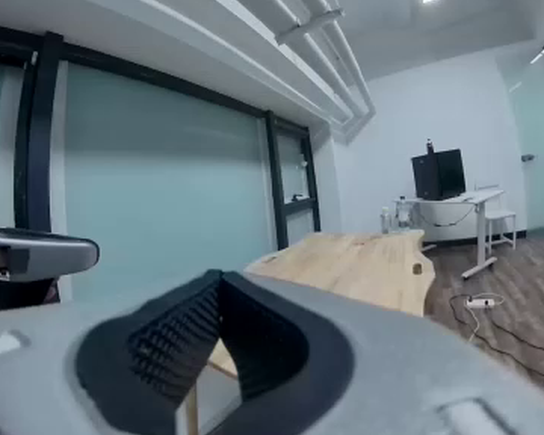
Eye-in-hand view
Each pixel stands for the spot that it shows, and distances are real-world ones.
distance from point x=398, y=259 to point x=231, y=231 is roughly three feet
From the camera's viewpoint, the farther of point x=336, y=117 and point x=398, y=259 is point x=336, y=117.
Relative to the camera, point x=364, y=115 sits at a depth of ten feet.
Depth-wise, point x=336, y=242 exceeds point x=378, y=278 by two feet.
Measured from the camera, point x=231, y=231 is five feet away.
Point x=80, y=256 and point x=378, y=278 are three feet apart.
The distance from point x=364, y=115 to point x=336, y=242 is eight feet.
